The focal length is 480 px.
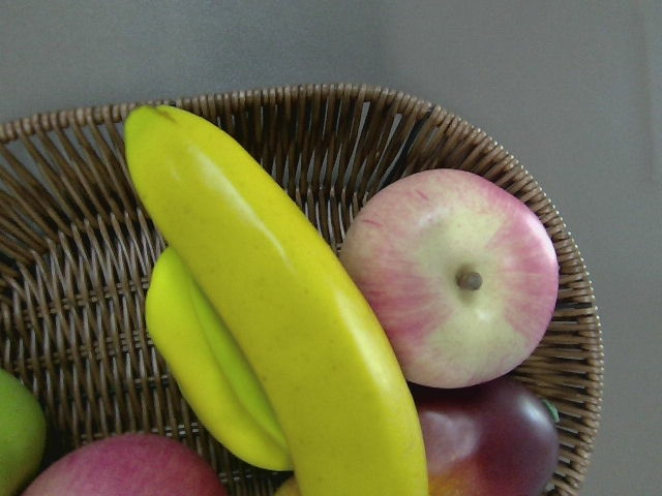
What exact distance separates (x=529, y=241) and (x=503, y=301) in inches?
0.94

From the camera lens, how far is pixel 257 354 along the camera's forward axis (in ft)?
0.470

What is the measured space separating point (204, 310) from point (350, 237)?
6.0 cm

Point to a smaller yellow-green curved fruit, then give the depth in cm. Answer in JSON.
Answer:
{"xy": [203, 362], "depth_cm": 16.7}

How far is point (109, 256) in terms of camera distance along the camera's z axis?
0.218m

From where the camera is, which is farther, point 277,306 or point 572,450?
point 572,450

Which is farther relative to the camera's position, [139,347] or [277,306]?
[139,347]

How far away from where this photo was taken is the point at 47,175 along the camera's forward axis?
19.6cm

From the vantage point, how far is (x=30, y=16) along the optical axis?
0.225 m

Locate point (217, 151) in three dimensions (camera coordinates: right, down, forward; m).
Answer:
(-0.035, -0.029, 0.147)

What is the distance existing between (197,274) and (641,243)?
24.6cm

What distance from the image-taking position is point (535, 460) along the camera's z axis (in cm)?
18.3

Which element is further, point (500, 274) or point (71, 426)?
point (71, 426)

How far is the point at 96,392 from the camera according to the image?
0.212 m

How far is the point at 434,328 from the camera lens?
16.3cm

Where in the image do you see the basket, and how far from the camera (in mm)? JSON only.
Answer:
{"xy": [310, 114], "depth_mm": 208}

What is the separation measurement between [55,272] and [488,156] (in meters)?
0.201

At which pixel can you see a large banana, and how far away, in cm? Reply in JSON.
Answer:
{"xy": [278, 310], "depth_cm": 13.7}

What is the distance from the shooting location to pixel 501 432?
0.182 m

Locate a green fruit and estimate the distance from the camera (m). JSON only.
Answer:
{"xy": [16, 434], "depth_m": 0.167}

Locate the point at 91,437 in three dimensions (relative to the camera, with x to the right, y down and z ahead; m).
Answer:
(-0.106, 0.084, 0.209)
